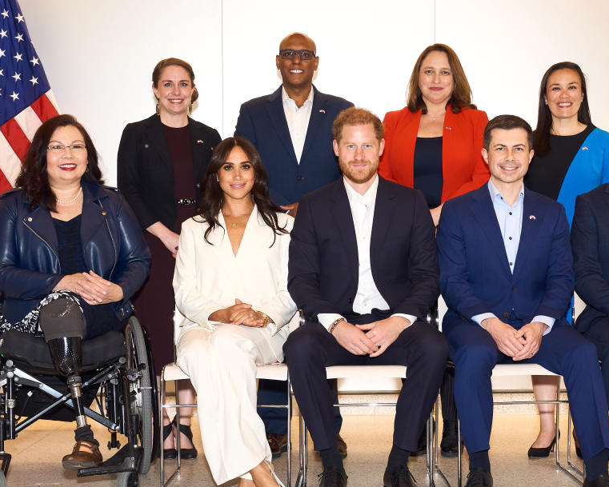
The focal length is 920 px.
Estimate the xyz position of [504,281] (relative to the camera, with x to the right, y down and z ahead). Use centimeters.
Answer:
(84, 16, 383)

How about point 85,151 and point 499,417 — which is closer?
point 85,151

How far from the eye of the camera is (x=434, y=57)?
435 cm

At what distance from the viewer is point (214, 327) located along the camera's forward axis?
12.6 ft

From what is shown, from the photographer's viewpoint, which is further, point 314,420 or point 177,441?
point 177,441

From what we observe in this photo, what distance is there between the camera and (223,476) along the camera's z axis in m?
3.49

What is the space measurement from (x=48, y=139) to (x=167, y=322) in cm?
103

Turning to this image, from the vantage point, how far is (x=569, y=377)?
353 centimetres

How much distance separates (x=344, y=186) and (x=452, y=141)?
685 mm

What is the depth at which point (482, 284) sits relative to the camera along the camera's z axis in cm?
387

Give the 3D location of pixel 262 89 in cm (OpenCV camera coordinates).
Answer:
(-26, -94, 570)

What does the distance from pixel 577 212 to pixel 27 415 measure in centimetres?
252

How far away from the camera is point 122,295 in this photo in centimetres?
383

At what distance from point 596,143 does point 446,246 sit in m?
1.07

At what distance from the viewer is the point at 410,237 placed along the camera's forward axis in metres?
3.86

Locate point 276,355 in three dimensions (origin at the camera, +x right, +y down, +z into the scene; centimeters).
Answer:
(-12, 47, 384)

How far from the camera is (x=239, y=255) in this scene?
396 centimetres

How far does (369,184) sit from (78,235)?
125 centimetres

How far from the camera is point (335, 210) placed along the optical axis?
390cm

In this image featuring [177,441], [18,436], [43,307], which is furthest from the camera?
[18,436]

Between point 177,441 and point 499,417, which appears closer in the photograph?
point 177,441

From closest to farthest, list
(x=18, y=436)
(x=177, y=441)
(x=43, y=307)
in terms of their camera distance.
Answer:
(x=43, y=307)
(x=177, y=441)
(x=18, y=436)

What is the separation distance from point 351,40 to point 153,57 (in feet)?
3.97
